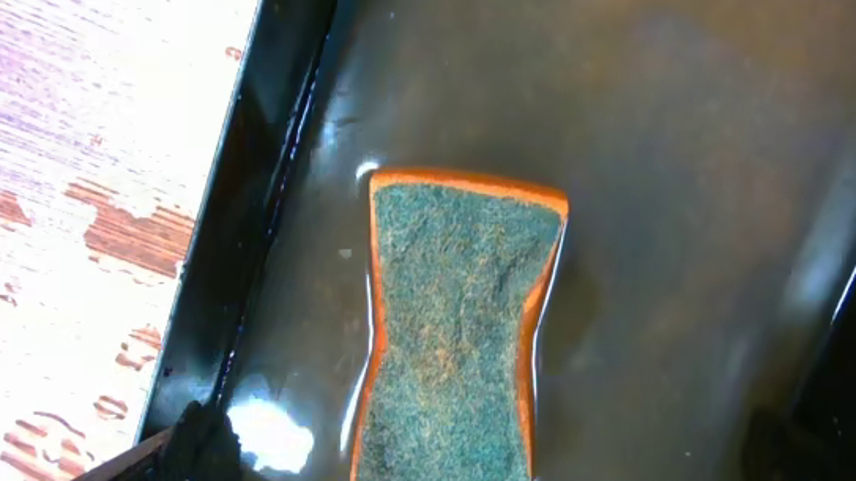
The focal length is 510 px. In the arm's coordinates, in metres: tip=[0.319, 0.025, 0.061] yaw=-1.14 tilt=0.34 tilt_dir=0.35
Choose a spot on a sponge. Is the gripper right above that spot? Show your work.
Sponge: pixel (454, 343)
Where the gripper would land: (482, 370)
Gap right in the image ≈ -0.007 m
Gap up in the image ≈ 0.007 m
Image right, in the arm's axes = (cos(yaw), sin(yaw)) = (cos(-1.14), sin(-1.14)) = (0.418, -0.909)
Image up, in the arm's axes = (-sin(yaw), cos(yaw)) = (0.909, 0.418)
Move = gap right · image right + gap up · image up = -0.007 · (0.418, -0.909) + 0.007 · (0.909, 0.418) = (0.003, 0.009) m
Target = tip + move = (0.319, 0.025) + (0.003, 0.009) = (0.322, 0.034) m
Length of the move = √(0.003² + 0.009²) = 0.009 m
Lined up (within 0.02 m)? 0.009 < 0.02, so yes
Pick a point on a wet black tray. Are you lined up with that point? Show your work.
Wet black tray: pixel (695, 208)
Where the gripper would land: (482, 370)
Gap right in the image ≈ 0.068 m
Gap up in the image ≈ 0.042 m
Image right, in the arm's axes = (cos(yaw), sin(yaw)) = (cos(-1.14), sin(-1.14)) = (0.418, -0.909)
Image up, in the arm's axes = (-sin(yaw), cos(yaw)) = (0.909, 0.418)
Move = gap right · image right + gap up · image up = 0.068 · (0.418, -0.909) + 0.042 · (0.909, 0.418) = (0.067, -0.044) m
Target = tip + move = (0.319, 0.025) + (0.067, -0.044) = (0.386, -0.019) m
Length of the move = √(0.067² + (-0.044)²) = 0.080 m
Lined up (within 0.02 m)? 0.080 ≥ 0.02, so no
